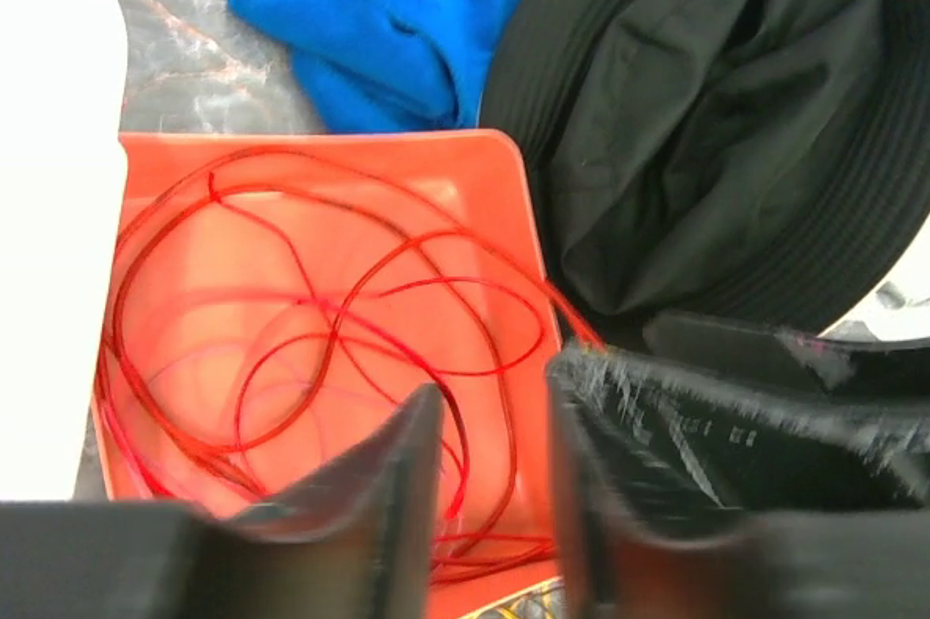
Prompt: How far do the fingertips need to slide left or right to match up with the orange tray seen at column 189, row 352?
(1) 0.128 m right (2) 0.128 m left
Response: (2) 0.128 m left

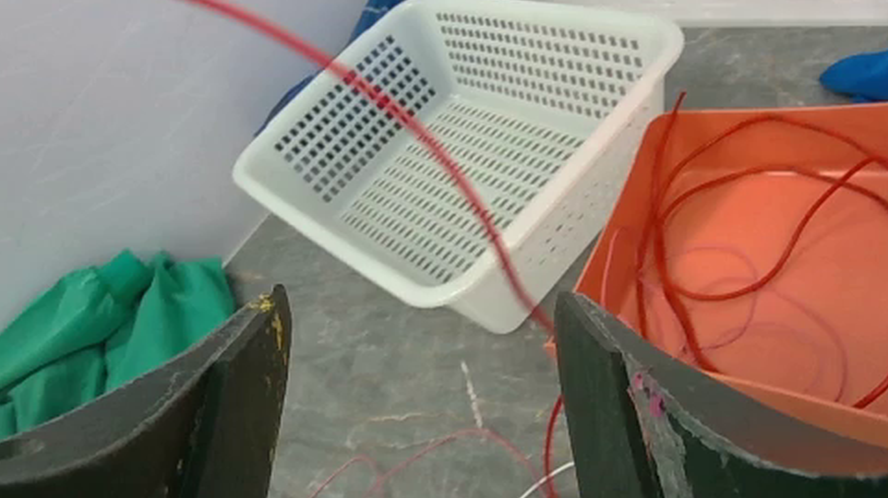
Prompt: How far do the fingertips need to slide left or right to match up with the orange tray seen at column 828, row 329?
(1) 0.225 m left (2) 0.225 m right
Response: (2) 0.225 m right

